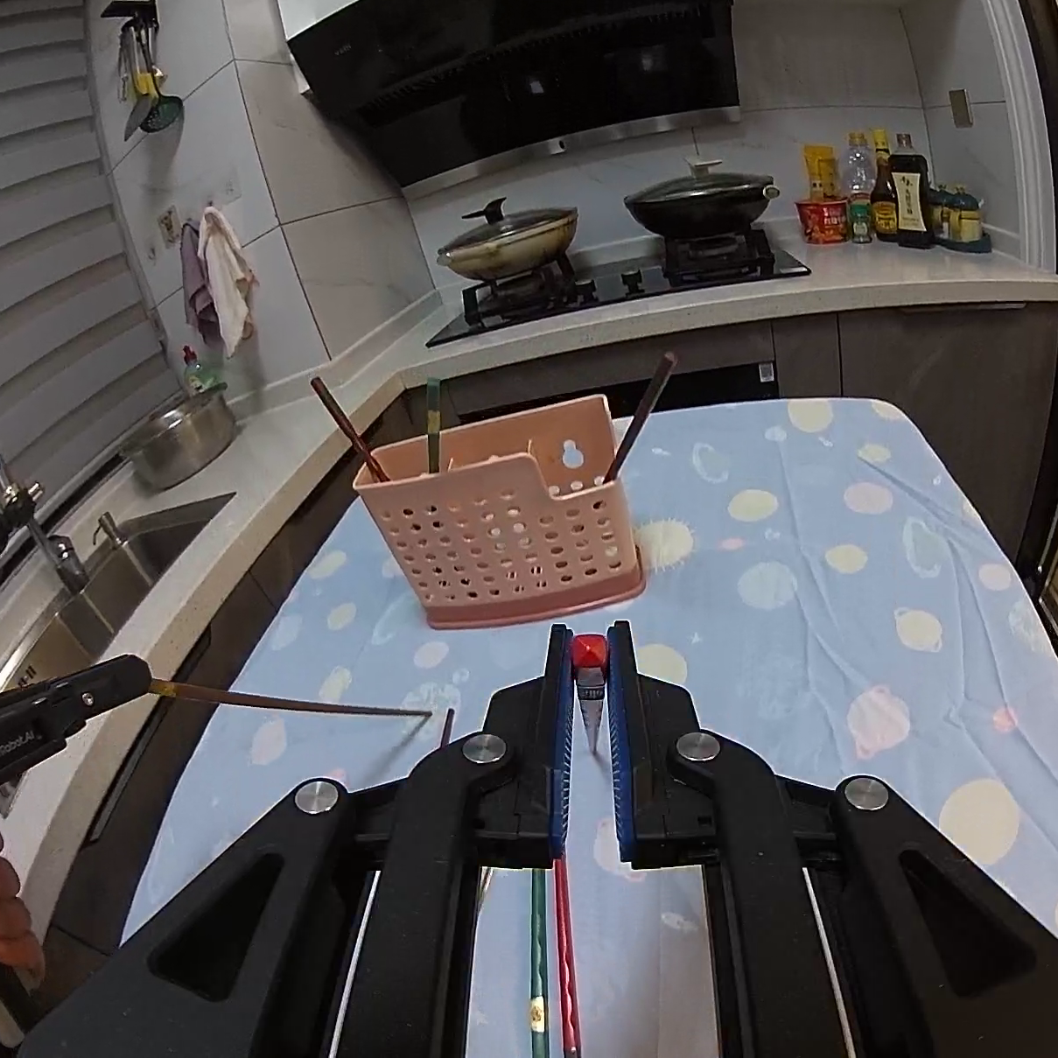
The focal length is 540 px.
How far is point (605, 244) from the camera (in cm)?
131.8
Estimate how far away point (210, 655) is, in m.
0.481
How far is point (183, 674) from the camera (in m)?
0.434
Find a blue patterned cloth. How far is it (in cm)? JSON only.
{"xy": [844, 621], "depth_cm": 34.5}
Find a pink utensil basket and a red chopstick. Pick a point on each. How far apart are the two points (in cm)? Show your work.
Pink utensil basket: at (518, 534), depth ≈ 37.8 cm
Red chopstick: at (562, 921), depth ≈ 22.3 cm
Difference across the image ≈ 20.1 cm
Depth difference = 37.8 - 22.3 = 15.5 cm
Total distance = √(difference across the image² + depth difference²) = √(20.1² + 15.5²) = 25.4 cm
